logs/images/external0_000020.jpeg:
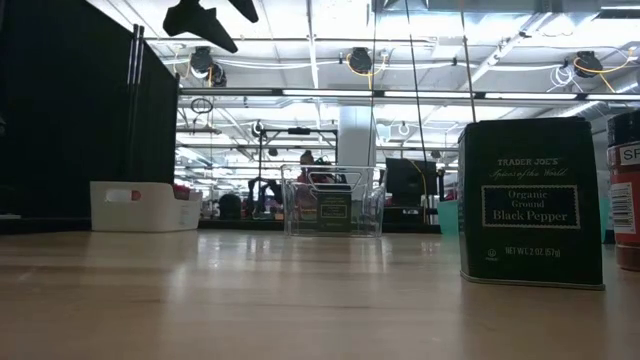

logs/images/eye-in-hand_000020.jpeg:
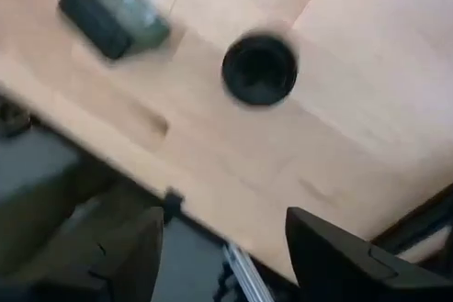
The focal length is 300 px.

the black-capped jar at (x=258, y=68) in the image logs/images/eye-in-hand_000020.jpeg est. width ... 4.2 centimeters
